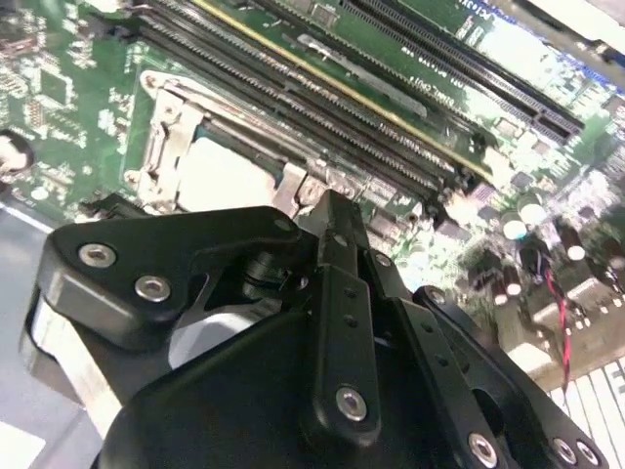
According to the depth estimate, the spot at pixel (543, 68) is 127 mm from the camera.
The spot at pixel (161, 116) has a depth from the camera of 168 mm.
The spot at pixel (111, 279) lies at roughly 67 mm from the camera.
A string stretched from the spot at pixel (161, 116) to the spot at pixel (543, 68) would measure 149 mm.
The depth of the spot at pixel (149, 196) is 199 mm.
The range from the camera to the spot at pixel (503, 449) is 68 mm.
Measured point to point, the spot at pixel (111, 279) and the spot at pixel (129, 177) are 151 mm apart.
